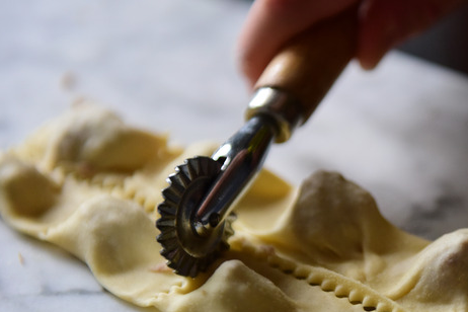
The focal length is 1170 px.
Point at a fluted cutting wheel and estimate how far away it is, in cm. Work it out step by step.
Position in the image: (182, 219)
Edge pixels: (189, 277), (190, 158)
Size in pixels = √((190 − 189)² + (277 − 158)²) = 119 px
True size ≈ 3.4 cm
Distance from the camera = focal length × true size / size in pixels = 1170 × 3.4 / 119 = 33.4 cm
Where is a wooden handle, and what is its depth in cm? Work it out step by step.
Position in the image: (313, 61)
Edge pixels: (284, 90), (356, 18)
Size in pixels = √((356 − 284)² + (90 − 18)²) = 102 px
True size ≈ 3.3 cm
Distance from the camera = focal length × true size / size in pixels = 1170 × 3.3 / 102 = 37.9 cm
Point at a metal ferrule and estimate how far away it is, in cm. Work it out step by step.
Position in the image: (277, 110)
Edge pixels: (254, 94), (299, 125)
Size in pixels = √((299 − 254)² + (125 − 94)²) = 55 px
True size ≈ 1.6 cm
Distance from the camera = focal length × true size / size in pixels = 1170 × 1.6 / 55 = 34.0 cm
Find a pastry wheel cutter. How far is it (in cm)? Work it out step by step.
Position in the image: (249, 146)
Edge pixels: (166, 257), (351, 8)
Size in pixels = √((351 − 166)² + (257 − 8)²) = 310 px
True size ≈ 9.2 cm
Distance from the camera = focal length × true size / size in pixels = 1170 × 9.2 / 310 = 34.7 cm
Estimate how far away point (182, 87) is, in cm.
48.2
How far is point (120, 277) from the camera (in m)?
0.354
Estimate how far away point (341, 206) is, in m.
0.363
